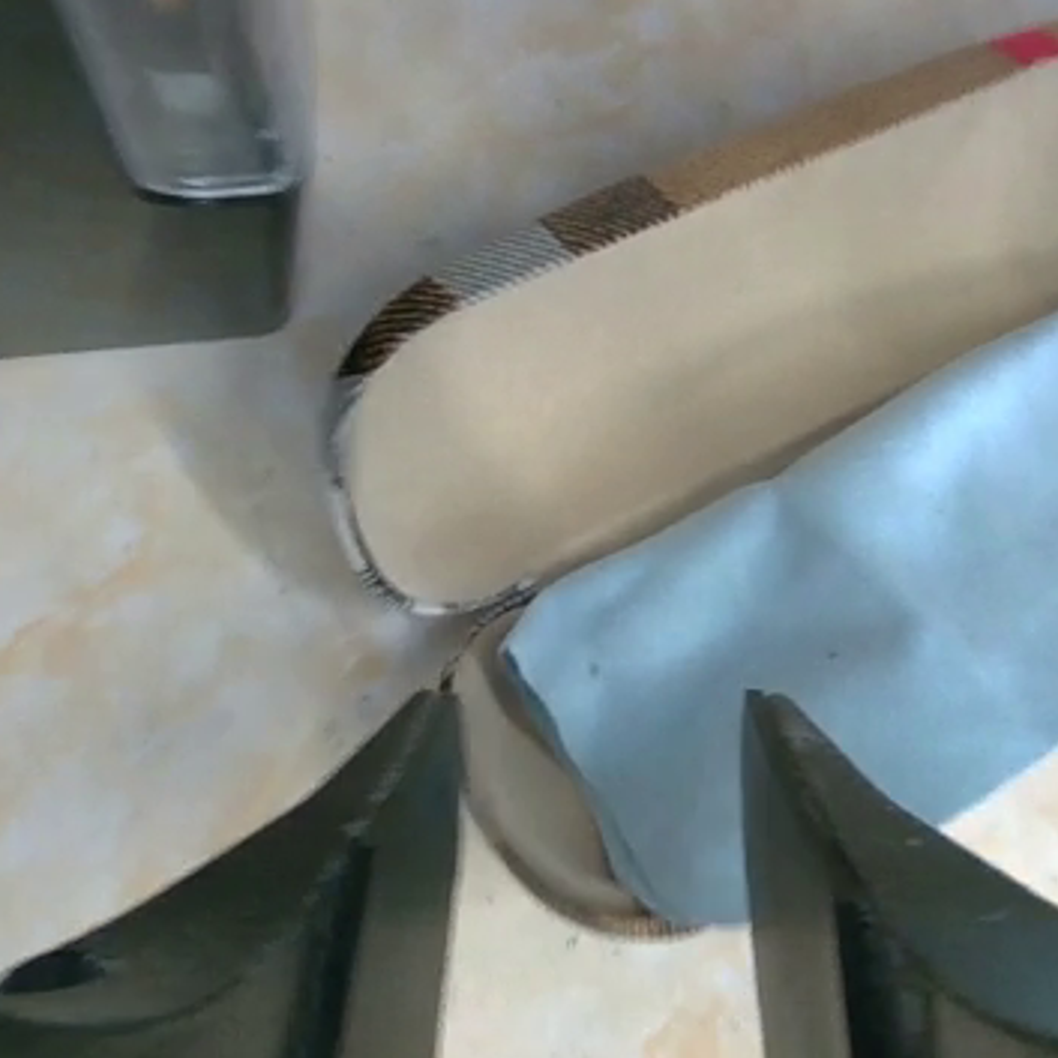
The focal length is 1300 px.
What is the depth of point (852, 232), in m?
0.227
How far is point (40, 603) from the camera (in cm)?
18.8
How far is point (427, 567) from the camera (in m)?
0.198
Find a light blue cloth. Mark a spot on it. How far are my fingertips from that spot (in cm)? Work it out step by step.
Where the fingertips would meet: at (599, 729), depth ≈ 14.9 cm
Light blue cloth: at (996, 552), depth ≈ 20.3 cm
Ahead = object depth − fingertip depth = 20.3 − 14.9 = 5.4 cm
Right of the fingertips ≈ 6.2 cm
Down from the fingertips ≈ -2.1 cm
Distance = √(ahead² + right² + down²) = √(5.4² + 6.2² + (-2.1)²) = 8.5 cm
